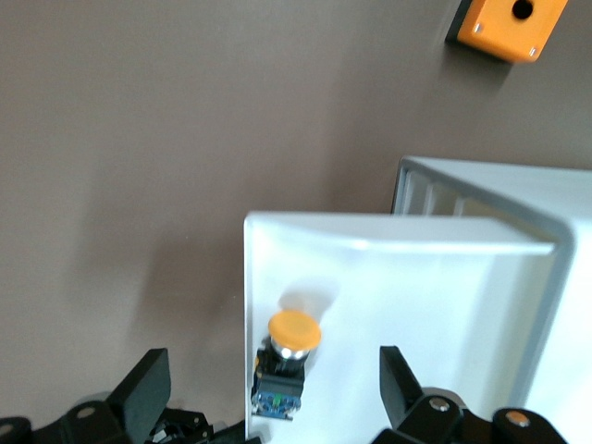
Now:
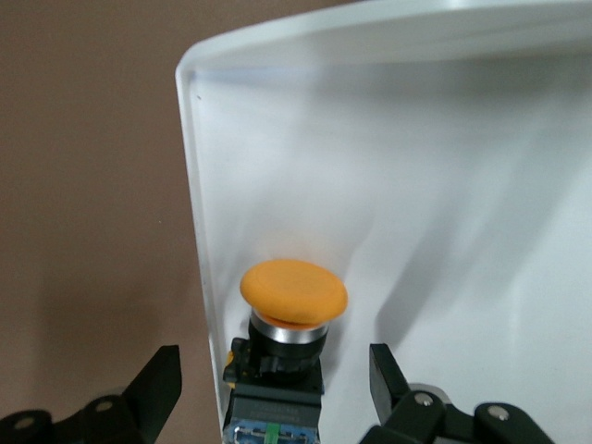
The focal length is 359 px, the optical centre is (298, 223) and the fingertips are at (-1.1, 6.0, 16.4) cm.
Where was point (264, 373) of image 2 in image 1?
[277, 371]
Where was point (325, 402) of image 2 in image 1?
[305, 384]
